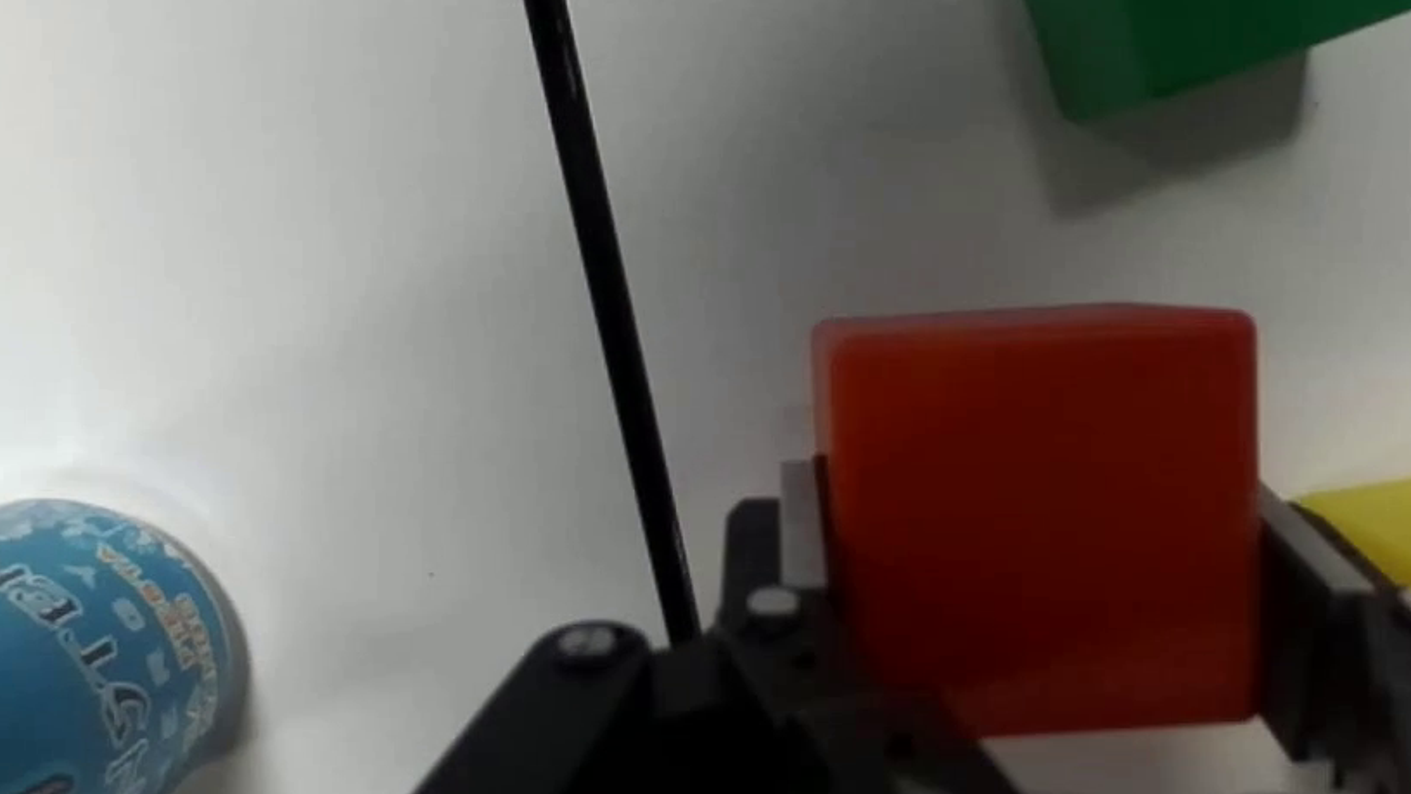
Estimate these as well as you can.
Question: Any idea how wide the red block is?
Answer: That'd be about 5.2 centimetres.

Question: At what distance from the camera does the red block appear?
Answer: Around 14.3 centimetres.

